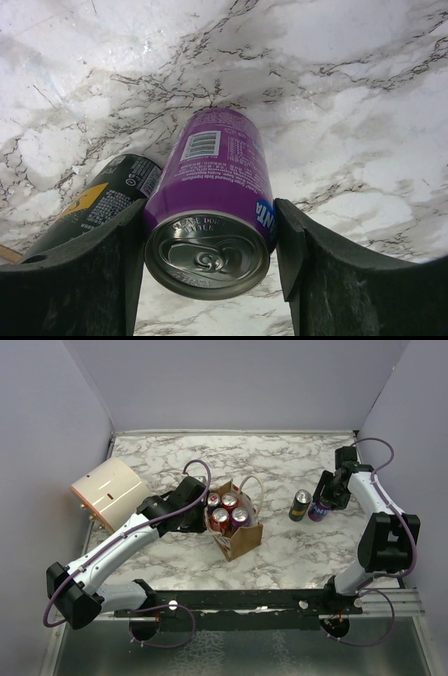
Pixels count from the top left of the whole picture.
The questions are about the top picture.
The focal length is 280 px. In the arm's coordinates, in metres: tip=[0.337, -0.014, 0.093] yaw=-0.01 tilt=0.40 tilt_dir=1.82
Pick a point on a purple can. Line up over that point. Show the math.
Purple can: pixel (210, 189)
Where the gripper would land: (212, 203)
Gap right in the picture ~ 0.004 m
Gap up in the picture ~ 0.027 m
Picture right, in the arm's axes = (cos(yaw), sin(yaw)) = (cos(-0.01), sin(-0.01)) = (1.000, -0.010)
Picture up, in the arm's axes = (-sin(yaw), cos(yaw)) = (0.010, 1.000)
Move = gap right * picture right + gap up * picture up = 0.004 * (1.000, -0.010) + 0.027 * (0.010, 1.000) = (0.004, 0.027) m
Goal = tip + move = (0.337, -0.014) + (0.004, 0.027) = (0.341, 0.013) m
Distance to move = sqrt(0.004**2 + 0.027**2) = 0.027 m
Lined up already (within 0.02 m)? 0.027 >= 0.02, so no
